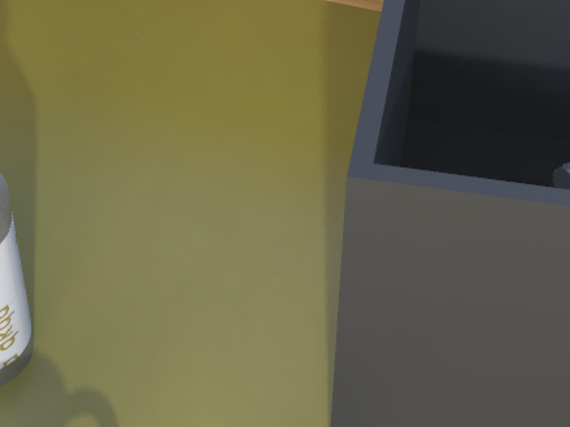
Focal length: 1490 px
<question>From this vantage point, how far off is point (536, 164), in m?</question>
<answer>around 0.996 m</answer>
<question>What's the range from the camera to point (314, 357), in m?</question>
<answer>around 0.880 m</answer>
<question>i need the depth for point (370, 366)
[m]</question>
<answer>around 0.763 m</answer>
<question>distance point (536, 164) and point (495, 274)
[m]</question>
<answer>around 0.311 m</answer>
